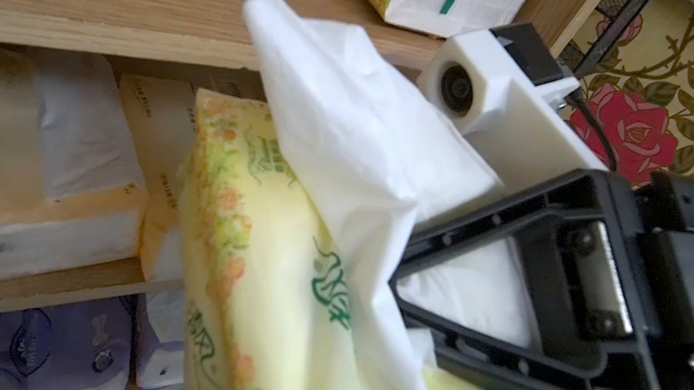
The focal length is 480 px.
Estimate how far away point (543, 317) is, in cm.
12.8
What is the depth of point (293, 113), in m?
0.13
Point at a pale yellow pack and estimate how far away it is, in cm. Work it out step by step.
Position in the image: (157, 100)
Opposite edges: (155, 77), (178, 278)
Apparent size = sqrt((178 - 155)**2 + (278 - 77)**2) = 202 px
Actual size ~ 12.6 cm
Depth = focal length * actual size / apparent size = 480 * 12.6 / 202 = 29.9 cm
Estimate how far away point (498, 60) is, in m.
0.17
